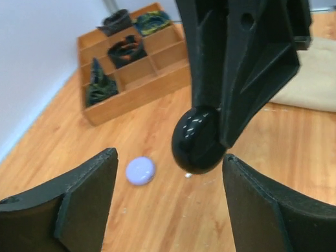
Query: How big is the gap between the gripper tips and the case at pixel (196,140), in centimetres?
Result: I estimate 2.2 centimetres.
